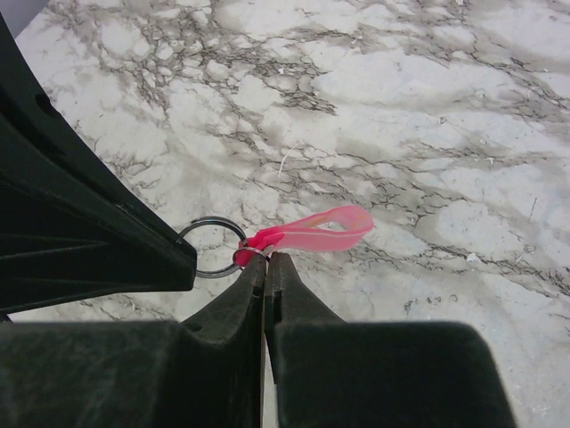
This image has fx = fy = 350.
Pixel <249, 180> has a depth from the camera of 362 millimeters.
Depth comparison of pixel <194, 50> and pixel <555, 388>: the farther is pixel <194, 50>.
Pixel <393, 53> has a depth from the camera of 372 millimeters.
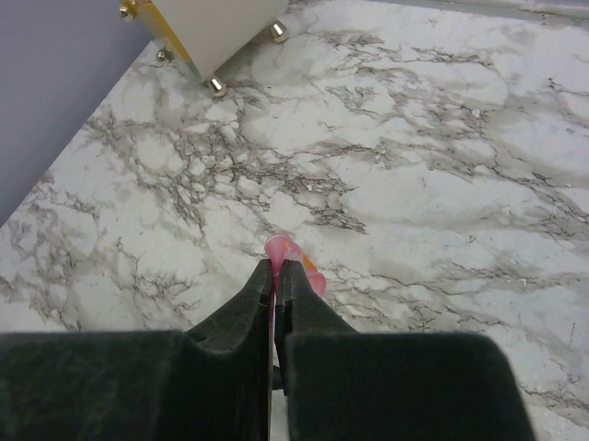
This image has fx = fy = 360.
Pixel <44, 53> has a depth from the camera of 586 millimeters.
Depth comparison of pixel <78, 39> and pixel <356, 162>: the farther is pixel <78, 39>.
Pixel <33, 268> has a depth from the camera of 534 millimeters.
